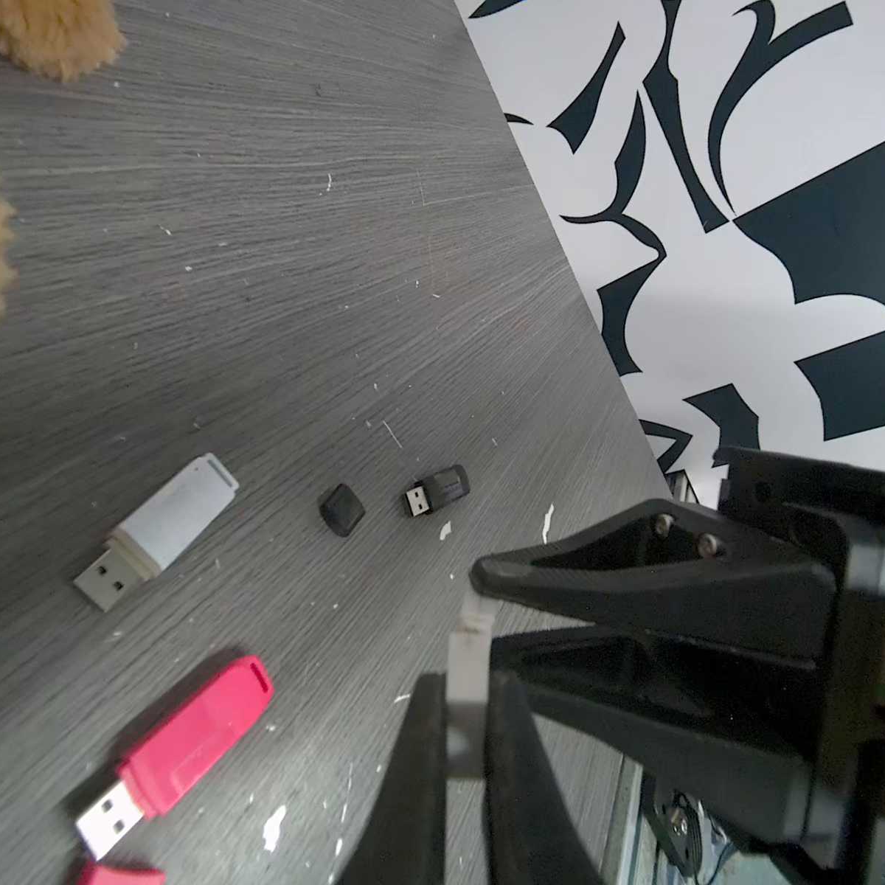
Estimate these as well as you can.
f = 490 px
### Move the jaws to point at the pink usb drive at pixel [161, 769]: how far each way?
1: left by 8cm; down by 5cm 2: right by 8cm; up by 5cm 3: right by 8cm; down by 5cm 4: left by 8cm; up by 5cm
1

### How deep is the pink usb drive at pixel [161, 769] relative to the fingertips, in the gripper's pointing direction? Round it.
2cm

